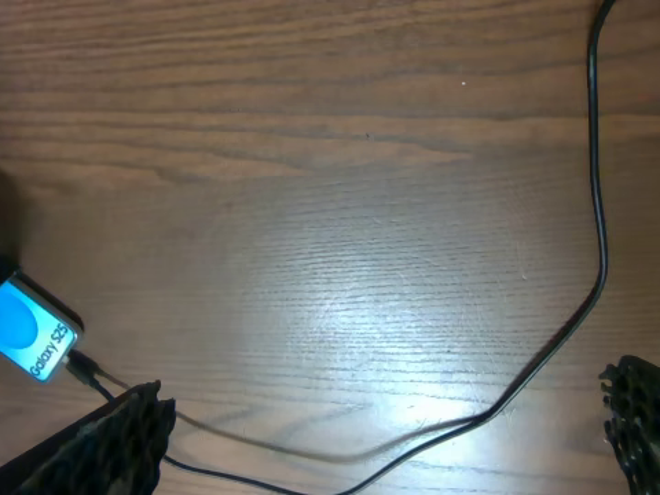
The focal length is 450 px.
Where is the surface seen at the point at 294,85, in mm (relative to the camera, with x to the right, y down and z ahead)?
(-21, -98, 274)

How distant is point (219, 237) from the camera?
1.040 feet

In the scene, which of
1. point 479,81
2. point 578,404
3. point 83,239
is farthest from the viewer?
point 83,239

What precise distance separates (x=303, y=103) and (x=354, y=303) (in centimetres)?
13.6

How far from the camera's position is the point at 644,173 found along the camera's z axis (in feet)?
0.805

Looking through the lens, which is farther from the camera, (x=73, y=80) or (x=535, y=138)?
(x=73, y=80)

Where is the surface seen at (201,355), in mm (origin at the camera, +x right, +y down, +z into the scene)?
(-98, 83, 352)

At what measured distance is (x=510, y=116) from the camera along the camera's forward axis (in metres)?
0.252

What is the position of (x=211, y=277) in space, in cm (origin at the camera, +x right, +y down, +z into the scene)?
(-8.4, 2.1, 32.8)

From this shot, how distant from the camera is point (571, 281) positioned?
0.274 m

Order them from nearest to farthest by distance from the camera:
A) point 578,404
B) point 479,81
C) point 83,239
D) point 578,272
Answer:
point 479,81, point 578,272, point 578,404, point 83,239

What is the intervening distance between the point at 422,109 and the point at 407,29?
0.148 ft

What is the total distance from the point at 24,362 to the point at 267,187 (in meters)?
0.257

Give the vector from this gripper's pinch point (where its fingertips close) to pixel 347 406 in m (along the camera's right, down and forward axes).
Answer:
(0.005, 0.087, 0.246)

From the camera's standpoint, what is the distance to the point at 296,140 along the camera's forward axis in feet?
0.933

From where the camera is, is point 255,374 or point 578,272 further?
point 255,374

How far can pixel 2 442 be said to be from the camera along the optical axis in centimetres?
42.8

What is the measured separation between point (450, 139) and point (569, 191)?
0.079 metres

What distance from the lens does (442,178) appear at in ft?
0.892

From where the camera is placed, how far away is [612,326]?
0.911ft

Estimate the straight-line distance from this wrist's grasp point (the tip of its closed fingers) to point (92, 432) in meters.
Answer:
0.051

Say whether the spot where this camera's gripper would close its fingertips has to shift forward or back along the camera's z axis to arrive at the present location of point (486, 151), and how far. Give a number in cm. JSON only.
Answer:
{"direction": "forward", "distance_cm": 16.7}

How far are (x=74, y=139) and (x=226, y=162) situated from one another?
0.354 feet

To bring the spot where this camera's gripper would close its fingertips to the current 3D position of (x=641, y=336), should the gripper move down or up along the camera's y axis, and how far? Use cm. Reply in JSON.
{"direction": "down", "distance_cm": 2.4}

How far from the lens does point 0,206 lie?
13.64 inches

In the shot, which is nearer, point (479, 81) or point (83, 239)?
point (479, 81)

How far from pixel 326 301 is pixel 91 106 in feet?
0.666
